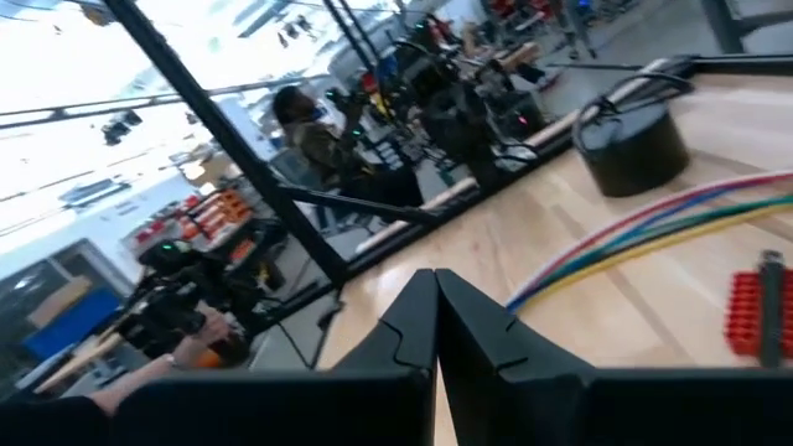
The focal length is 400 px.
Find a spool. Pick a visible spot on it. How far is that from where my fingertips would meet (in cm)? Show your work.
Where the fingertips would meet: pixel (434, 289), depth: about 10.9 cm
Spool: pixel (628, 144), depth: about 44.2 cm
Ahead = object depth - fingertip depth = 44.2 - 10.9 = 33.3 cm
Right of the fingertips: about 24.7 cm
Down from the fingertips: about -10.2 cm
Straight-line distance = sqrt(ahead^2 + right^2 + down^2) = sqrt(33.3^2 + 24.7^2 + (-10.2)^2) = 42.7 cm
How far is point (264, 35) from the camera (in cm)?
472.1
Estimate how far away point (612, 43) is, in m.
4.506
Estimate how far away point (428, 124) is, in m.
0.565
